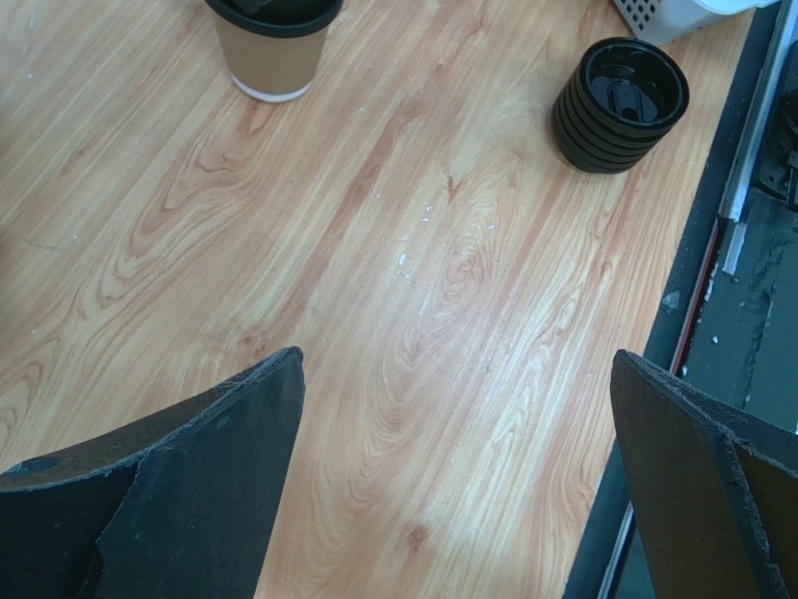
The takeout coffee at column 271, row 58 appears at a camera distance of 14.5 inches.
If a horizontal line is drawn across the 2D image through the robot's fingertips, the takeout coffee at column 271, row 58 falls above it.
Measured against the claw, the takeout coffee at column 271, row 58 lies left.
